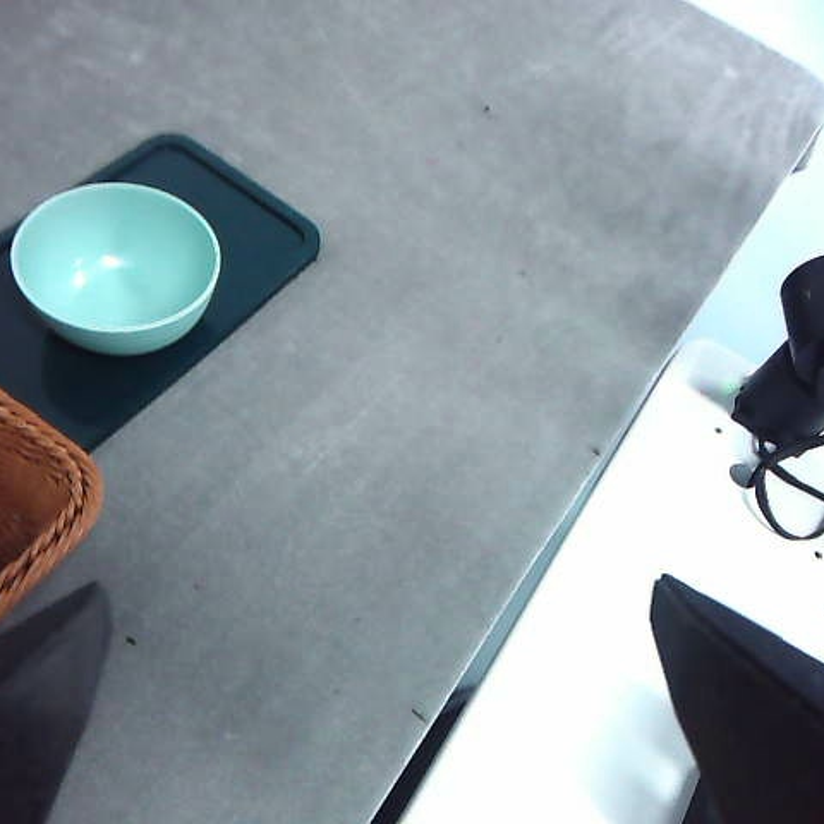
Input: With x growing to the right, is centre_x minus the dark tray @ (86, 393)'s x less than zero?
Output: No.
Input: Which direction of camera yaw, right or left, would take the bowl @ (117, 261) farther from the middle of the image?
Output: Right.
